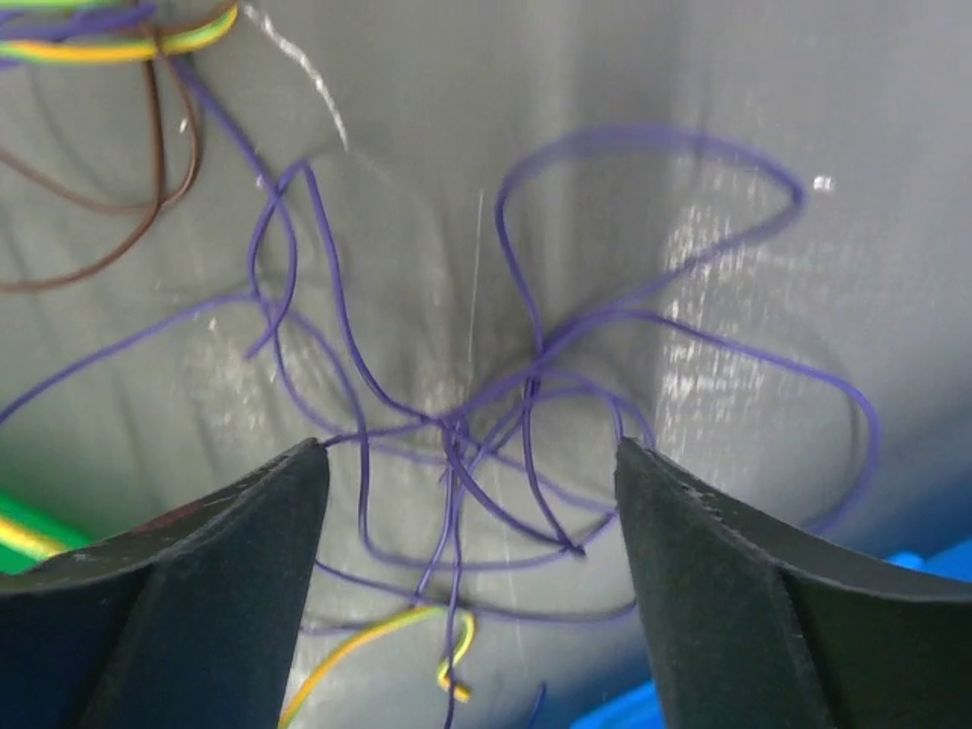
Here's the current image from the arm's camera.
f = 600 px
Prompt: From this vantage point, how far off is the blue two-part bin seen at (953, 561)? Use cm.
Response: The z-distance from the camera to the blue two-part bin is 15 cm.

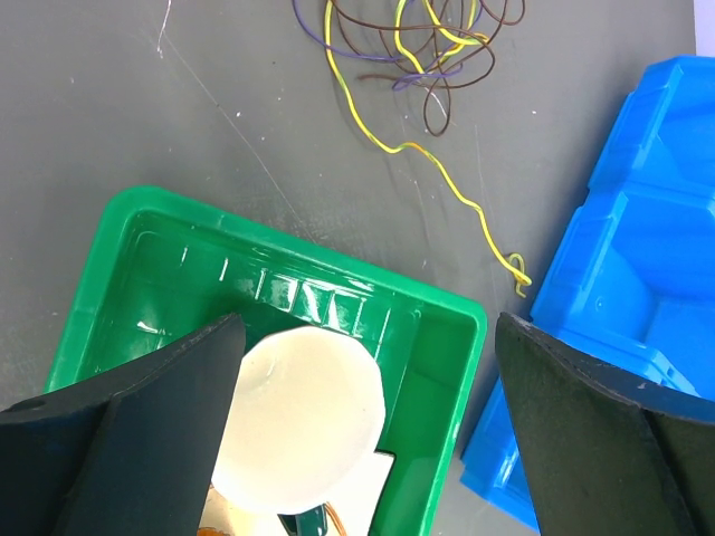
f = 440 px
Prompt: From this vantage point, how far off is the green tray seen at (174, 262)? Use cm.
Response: The z-distance from the camera to the green tray is 26 cm.

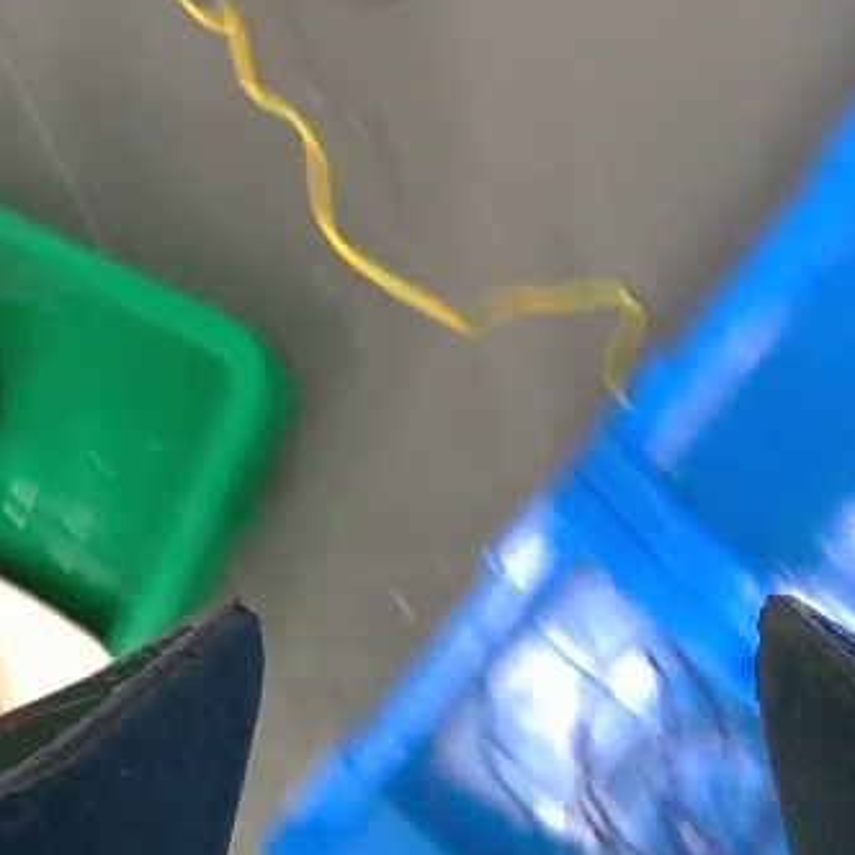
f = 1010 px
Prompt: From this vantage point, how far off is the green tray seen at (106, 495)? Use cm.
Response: The z-distance from the camera to the green tray is 37 cm.

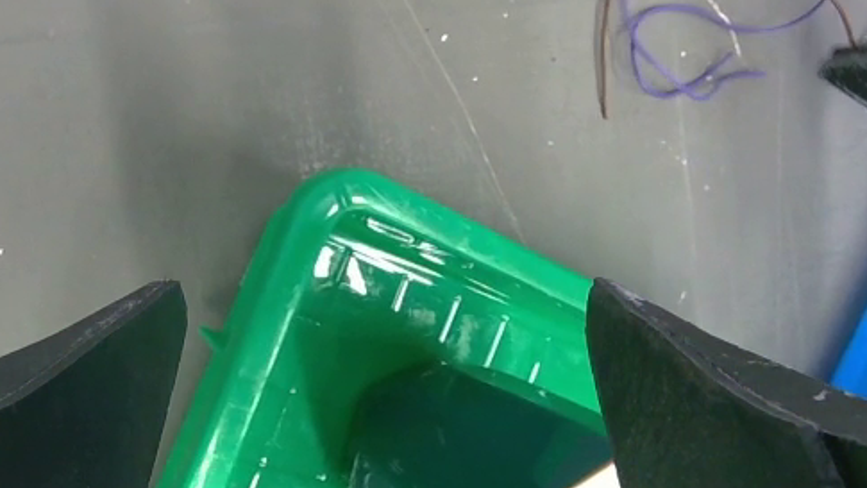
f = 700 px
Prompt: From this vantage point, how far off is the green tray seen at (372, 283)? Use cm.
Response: The z-distance from the camera to the green tray is 26 cm.

